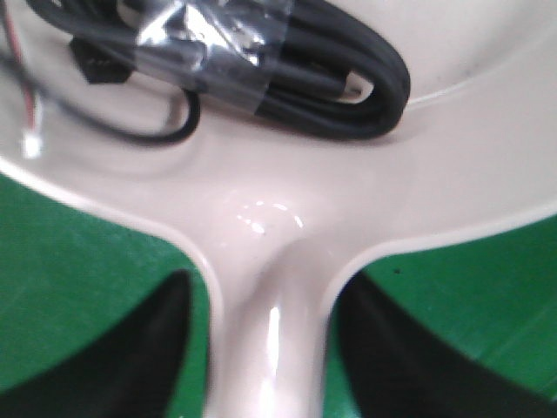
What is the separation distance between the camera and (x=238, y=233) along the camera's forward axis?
13.1 cm

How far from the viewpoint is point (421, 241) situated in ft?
0.35

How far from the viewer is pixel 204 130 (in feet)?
0.48

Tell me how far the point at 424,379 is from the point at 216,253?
6.6 cm

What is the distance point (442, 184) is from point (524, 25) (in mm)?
65

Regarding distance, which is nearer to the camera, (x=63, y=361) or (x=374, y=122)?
(x=63, y=361)

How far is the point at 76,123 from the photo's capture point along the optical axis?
0.13 metres

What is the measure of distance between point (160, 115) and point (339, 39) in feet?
0.20

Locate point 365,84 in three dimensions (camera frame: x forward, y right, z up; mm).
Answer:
(138, 32, 34)

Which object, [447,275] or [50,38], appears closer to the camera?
[50,38]

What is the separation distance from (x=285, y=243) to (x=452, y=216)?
47mm

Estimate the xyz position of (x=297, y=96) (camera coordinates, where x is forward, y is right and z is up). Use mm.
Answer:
(133, 9, 29)

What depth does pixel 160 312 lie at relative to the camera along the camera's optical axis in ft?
0.29

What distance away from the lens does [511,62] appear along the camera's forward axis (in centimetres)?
14.6

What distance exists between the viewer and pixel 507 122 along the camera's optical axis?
0.13 meters

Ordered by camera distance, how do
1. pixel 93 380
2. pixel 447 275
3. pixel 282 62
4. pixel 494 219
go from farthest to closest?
1. pixel 447 275
2. pixel 282 62
3. pixel 494 219
4. pixel 93 380

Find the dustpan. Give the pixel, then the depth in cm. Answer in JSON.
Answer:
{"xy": [262, 225], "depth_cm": 13.7}

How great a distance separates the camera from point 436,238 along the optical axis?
0.11 meters
